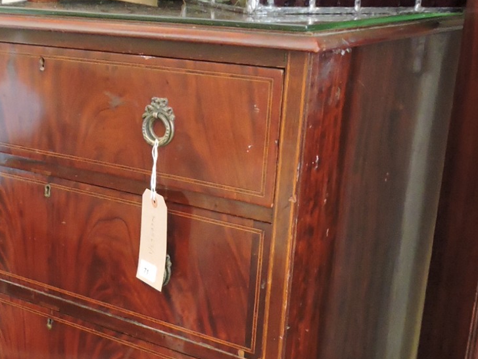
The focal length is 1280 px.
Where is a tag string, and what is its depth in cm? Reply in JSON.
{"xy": [154, 172], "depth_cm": 158.1}
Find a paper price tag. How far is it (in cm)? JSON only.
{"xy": [153, 241], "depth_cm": 162.1}
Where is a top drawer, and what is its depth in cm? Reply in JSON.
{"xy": [90, 112], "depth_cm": 163.8}
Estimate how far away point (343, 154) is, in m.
1.549
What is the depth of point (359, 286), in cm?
169.3
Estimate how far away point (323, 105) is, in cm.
147.8
